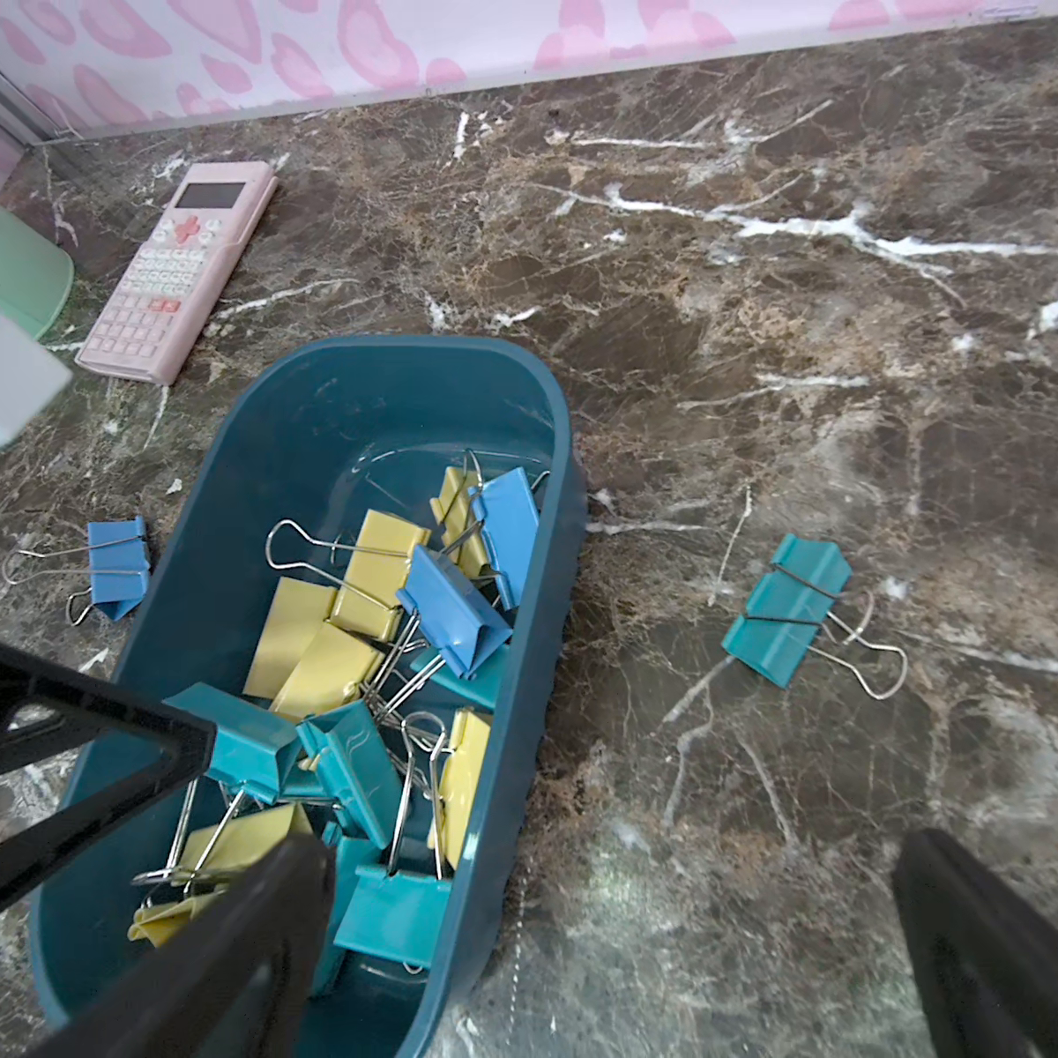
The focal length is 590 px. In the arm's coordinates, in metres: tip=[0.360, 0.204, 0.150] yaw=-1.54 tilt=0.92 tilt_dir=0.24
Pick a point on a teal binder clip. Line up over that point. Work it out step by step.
Teal binder clip: pixel (255, 751)
Where the gripper would land: (707, 844)
Offset right in the picture ≈ -0.165 m
Offset up in the picture ≈ 0.028 m
Picture right, in the arm's axes = (cos(yaw), sin(yaw)) = (cos(-1.54), sin(-1.54)) = (0.031, -1.000)
Picture up, in the arm's axes = (-sin(yaw), cos(yaw)) = (1.000, 0.031)
Move = offset right · picture right + offset up · picture up = -0.165 · (0.031, -1.000) + 0.028 · (1.000, 0.031) = (0.023, 0.166) m
New position = tip + move = (0.360, 0.204) + (0.023, 0.166) = (0.383, 0.370) m
Distance to move = √(0.023² + 0.166²) = 0.168 m
Lined up to begin with (within 0.02 m)? 0.168 ≥ 0.02, so no
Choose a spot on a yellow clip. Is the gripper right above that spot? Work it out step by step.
Yellow clip: pixel (302, 600)
Where the gripper would land: (707, 844)
Offset right in the picture ≈ -0.176 m
Offset up in the picture ≈ 0.091 m
Picture right, in the arm's axes = (cos(yaw), sin(yaw)) = (cos(-1.54), sin(-1.54)) = (0.031, -1.000)
Picture up, in the arm's axes = (-sin(yaw), cos(yaw)) = (1.000, 0.031)
Move = offset right · picture right + offset up · picture up = -0.176 · (0.031, -1.000) + 0.091 · (1.000, 0.031) = (0.086, 0.179) m
New position = tip + move = (0.360, 0.204) + (0.086, 0.179) = (0.446, 0.383) m
Distance to move = √(0.086² + 0.179²) = 0.199 m
Lined up (within 0.02 m)? 0.199 ≥ 0.02, so no
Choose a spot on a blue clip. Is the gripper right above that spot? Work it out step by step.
Blue clip: pixel (466, 629)
Where the gripper would land: (707, 844)
Offset right in the picture ≈ -0.082 m
Offset up in the picture ≈ 0.069 m
Picture right, in the arm's axes = (cos(yaw), sin(yaw)) = (cos(-1.54), sin(-1.54)) = (0.031, -1.000)
Picture up, in the arm's axes = (-sin(yaw), cos(yaw)) = (1.000, 0.031)
Move = offset right · picture right + offset up · picture up = -0.082 · (0.031, -1.000) + 0.069 · (1.000, 0.031) = (0.066, 0.084) m
New position = tip + move = (0.360, 0.204) + (0.066, 0.084) = (0.426, 0.288) m
Distance to move = √(0.066² + 0.084²) = 0.107 m
Lined up (within 0.02 m)? 0.107 ≥ 0.02, so no
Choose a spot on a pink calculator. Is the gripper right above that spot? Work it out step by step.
Pink calculator: pixel (155, 314)
Where the gripper would land: (707, 844)
Offset right in the picture ≈ -0.333 m
Offset up in the picture ≈ 0.283 m
Picture right, in the arm's axes = (cos(yaw), sin(yaw)) = (cos(-1.54), sin(-1.54)) = (0.031, -1.000)
Picture up, in the arm's axes = (-sin(yaw), cos(yaw)) = (1.000, 0.031)
Move = offset right · picture right + offset up · picture up = -0.333 · (0.031, -1.000) + 0.283 · (1.000, 0.031) = (0.273, 0.342) m
New position = tip + move = (0.360, 0.204) + (0.273, 0.342) = (0.633, 0.546) m
Distance to move = √(0.273² + 0.342²) = 0.438 m
Lined up (within 0.02 m)? 0.438 ≥ 0.02, so no
